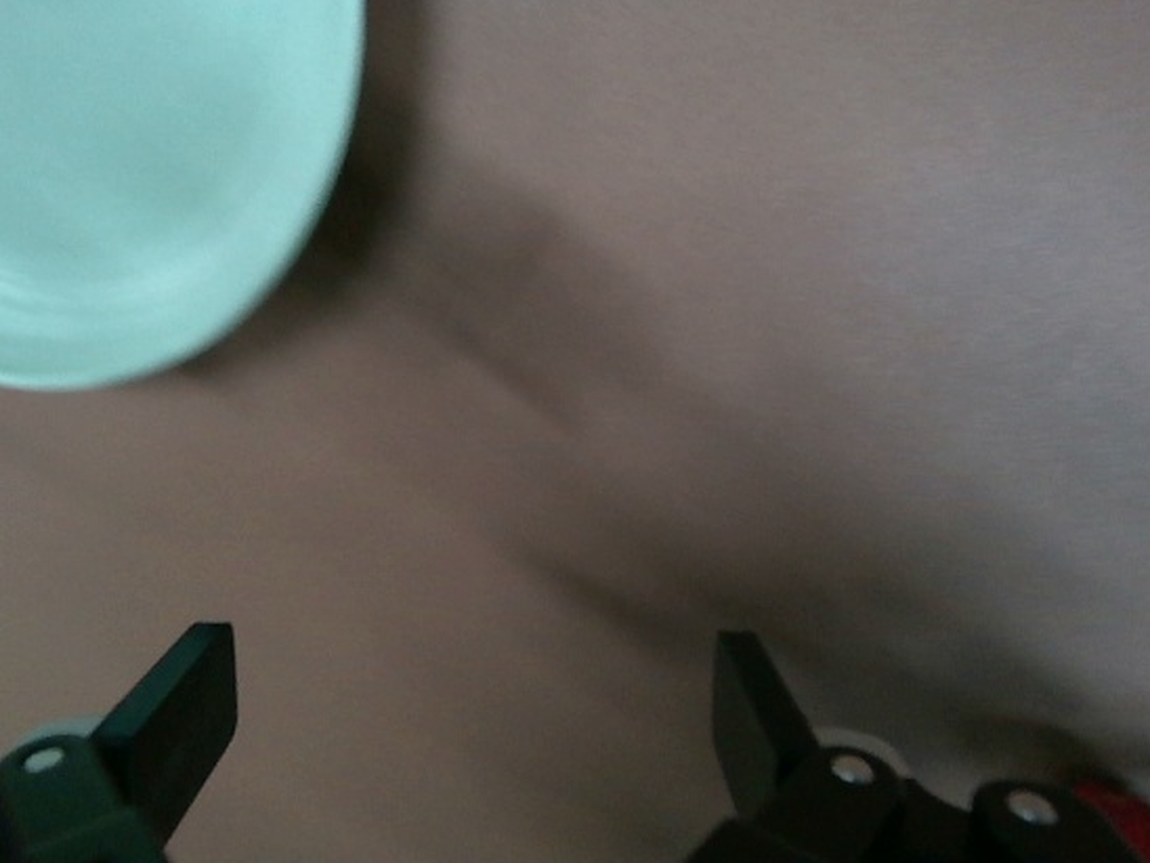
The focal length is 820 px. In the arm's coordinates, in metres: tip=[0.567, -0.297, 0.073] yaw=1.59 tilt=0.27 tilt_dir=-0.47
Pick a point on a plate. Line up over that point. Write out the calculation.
Plate: pixel (101, 129)
Where the gripper would land: (526, 494)
Offset right in the picture ≈ -0.110 m
Offset up in the picture ≈ 0.104 m
Picture right, in the arm's axes = (cos(yaw), sin(yaw)) = (cos(1.59), sin(1.59)) = (-0.019, 1.000)
Picture up, in the arm's axes = (-sin(yaw), cos(yaw)) = (-1.000, -0.019)
Move = offset right * picture right + offset up * picture up = -0.110 * (-0.019, 1.000) + 0.104 * (-1.000, -0.019) = (-0.102, -0.112) m
Target = tip + move = (0.567, -0.297) + (-0.102, -0.112) = (0.465, -0.409) m
Distance to move = sqrt((-0.102)^2 + (-0.112)^2) = 0.151 m
Lined up to begin with (within 0.02 m)? 0.151 >= 0.02, so no
